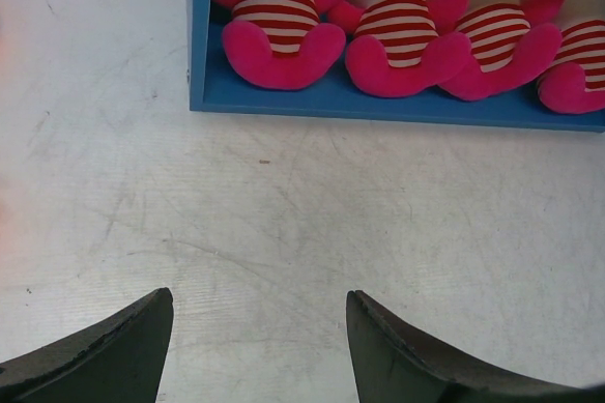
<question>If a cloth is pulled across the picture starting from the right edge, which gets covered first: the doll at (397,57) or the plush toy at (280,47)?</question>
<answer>The doll.</answer>
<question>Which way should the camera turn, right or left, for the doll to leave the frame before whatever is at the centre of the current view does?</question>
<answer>Left.</answer>
